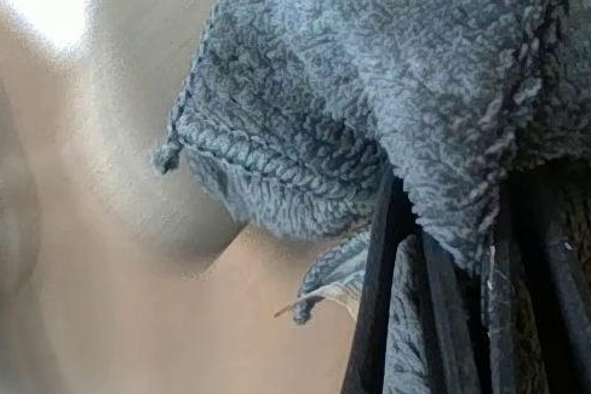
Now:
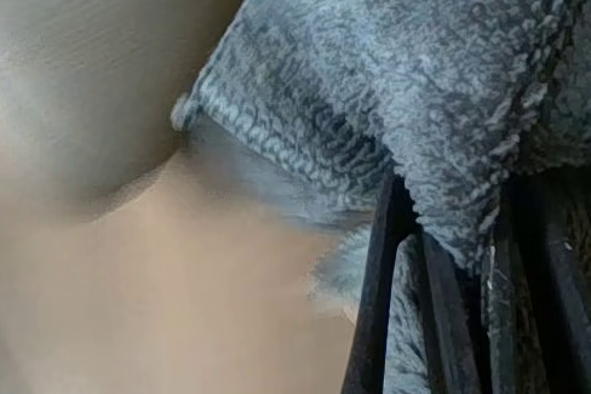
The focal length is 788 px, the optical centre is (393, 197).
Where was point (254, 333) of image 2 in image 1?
[332, 378]
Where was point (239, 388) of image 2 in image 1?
out of view
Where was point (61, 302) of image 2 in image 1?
[135, 337]
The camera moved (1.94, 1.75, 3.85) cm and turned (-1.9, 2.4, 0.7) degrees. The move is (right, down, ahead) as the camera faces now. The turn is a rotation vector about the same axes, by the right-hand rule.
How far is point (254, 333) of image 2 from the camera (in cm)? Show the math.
Match in image 1: (332, 378)
Lens distortion: small
Corrected for the turn = (332, 378) rotated by (1.9, -2.4, -0.7) degrees = (301, 352)
Disparity in x = 301 - 254 = 47 px
Pixels from centre = 301 - 393 = -92 px
Depth = (focal length · move right - pixels from centre · move ahead) / disparity = (788 · 1.94 - (-92) · 3.85) / 47 = (1528.72 - (-354.2)) / 47 = 1882.92 / 47 = 40.1 cm
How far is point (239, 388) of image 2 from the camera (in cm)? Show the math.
Match in image 1: out of view, so can't triangulate
Depth by eye ≈ 43.7 cm
